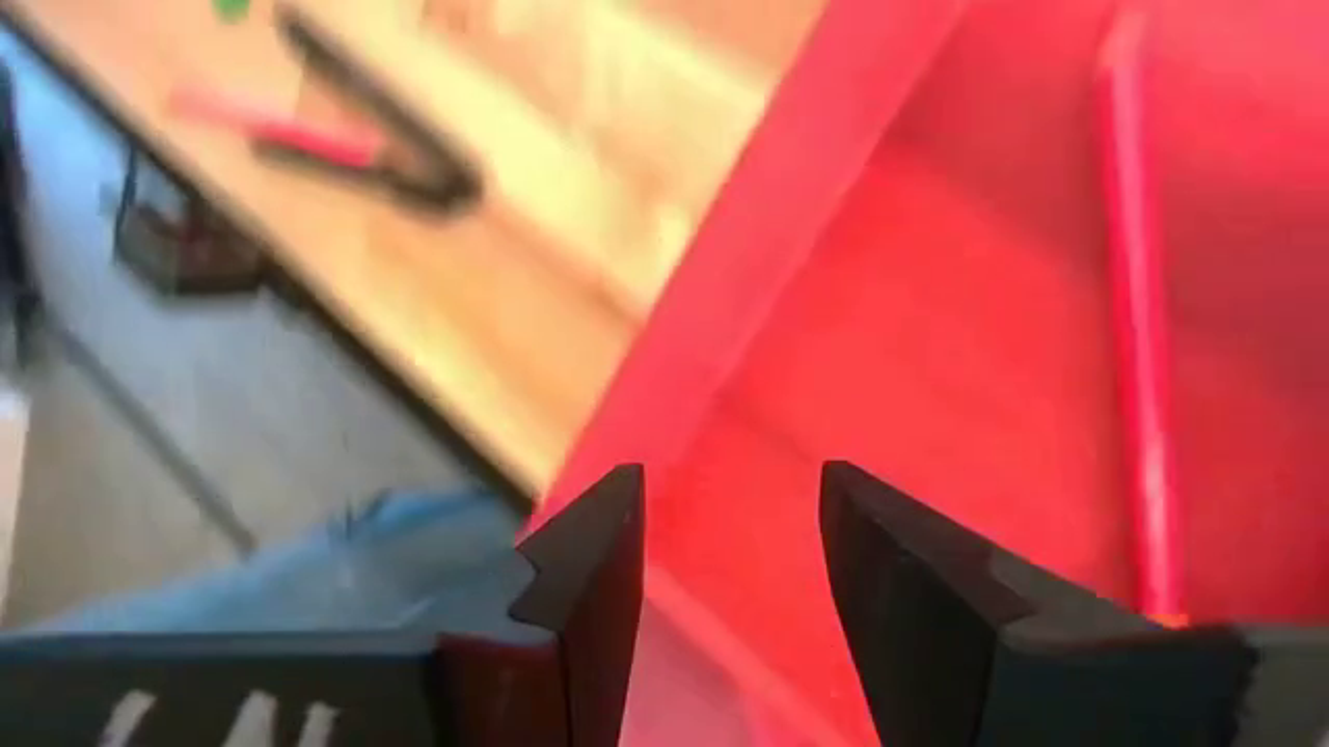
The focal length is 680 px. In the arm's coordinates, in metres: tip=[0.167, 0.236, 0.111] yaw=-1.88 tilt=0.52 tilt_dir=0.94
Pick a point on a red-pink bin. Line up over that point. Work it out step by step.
Red-pink bin: at (937, 312)
Where the gripper would land: (896, 366)
Error right in the picture: about 0.011 m
Error up in the picture: about 0.018 m
Picture right, in the arm's axes = (cos(yaw), sin(yaw)) = (cos(-1.88), sin(-1.88)) = (-0.304, -0.953)
Picture up, in the arm's axes = (-sin(yaw), cos(yaw)) = (0.953, -0.304)
Move = error right * picture right + error up * picture up = 0.011 * (-0.304, -0.953) + 0.018 * (0.953, -0.304) = (0.014, -0.016) m
Target = tip + move = (0.167, 0.236) + (0.014, -0.016) = (0.181, 0.220) m
Length of the move = sqrt(0.014^2 + (-0.016)^2) = 0.021 m
Lined up already (within 0.02 m)? 0.021 >= 0.02, so no
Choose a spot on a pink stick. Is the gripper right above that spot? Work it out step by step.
Pink stick: at (1132, 312)
Where the gripper would land: (896, 366)
Error right in the picture: about 0.062 m
Error up in the picture: about 0.021 m
Picture right, in the arm's axes = (cos(yaw), sin(yaw)) = (cos(-1.88), sin(-1.88)) = (-0.304, -0.953)
Picture up, in the arm's axes = (-sin(yaw), cos(yaw)) = (0.953, -0.304)
Move = error right * picture right + error up * picture up = 0.062 * (-0.304, -0.953) + 0.021 * (0.953, -0.304) = (0.001, -0.065) m
Target = tip + move = (0.167, 0.236) + (0.001, -0.065) = (0.168, 0.171) m
Length of the move = sqrt(0.001^2 + (-0.065)^2) = 0.065 m
Lined up (within 0.02 m)? 0.065 >= 0.02, so no
